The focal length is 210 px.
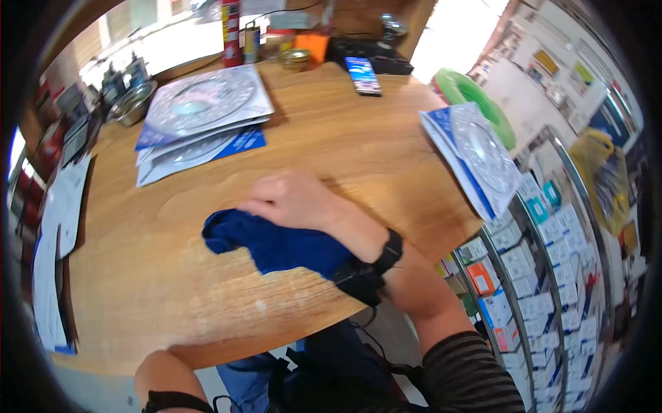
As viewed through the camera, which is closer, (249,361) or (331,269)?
(331,269)

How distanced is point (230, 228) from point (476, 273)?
979 mm

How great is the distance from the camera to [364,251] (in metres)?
0.248

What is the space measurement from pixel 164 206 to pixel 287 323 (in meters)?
0.276

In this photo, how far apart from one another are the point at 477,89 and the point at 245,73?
3.687 ft

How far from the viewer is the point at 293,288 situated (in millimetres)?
269

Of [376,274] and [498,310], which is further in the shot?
[498,310]

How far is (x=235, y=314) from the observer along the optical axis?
9.22 inches

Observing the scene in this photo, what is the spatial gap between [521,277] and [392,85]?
89.5cm

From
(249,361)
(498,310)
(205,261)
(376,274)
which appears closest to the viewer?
(376,274)

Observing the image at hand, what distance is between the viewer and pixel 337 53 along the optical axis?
0.569m

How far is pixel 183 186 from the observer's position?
29.7 centimetres

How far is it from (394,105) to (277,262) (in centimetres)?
49.9

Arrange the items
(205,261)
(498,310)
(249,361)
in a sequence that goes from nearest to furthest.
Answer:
(205,261) < (249,361) < (498,310)

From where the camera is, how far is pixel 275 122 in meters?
0.404

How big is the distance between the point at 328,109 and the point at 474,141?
35.1 centimetres

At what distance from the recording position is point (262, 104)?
1.175 feet

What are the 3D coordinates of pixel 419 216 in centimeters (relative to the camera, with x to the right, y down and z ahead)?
(15.6, 1.4, 35.7)

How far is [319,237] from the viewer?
280 mm

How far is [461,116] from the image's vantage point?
0.428m

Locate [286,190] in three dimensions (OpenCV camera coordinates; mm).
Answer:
(-50, -20, 224)

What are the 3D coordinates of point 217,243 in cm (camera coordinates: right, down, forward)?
(-16.1, 4.9, 26.2)

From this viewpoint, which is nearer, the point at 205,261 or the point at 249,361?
the point at 205,261
